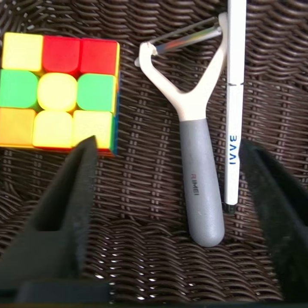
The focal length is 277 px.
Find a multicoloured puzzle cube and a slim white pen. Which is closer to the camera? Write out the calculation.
Multicoloured puzzle cube: pixel (56, 92), depth: about 13.4 cm
Slim white pen: pixel (234, 107), depth: about 16.6 cm
Comparison: 13.4 < 16.6
Closer to the camera: multicoloured puzzle cube
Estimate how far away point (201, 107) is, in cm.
17.9
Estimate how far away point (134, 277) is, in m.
0.14
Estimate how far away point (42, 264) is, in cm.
6.9
